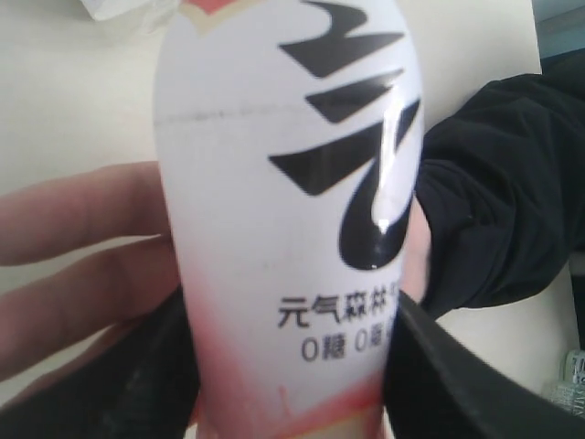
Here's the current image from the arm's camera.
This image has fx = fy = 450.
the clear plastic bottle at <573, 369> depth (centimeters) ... 47
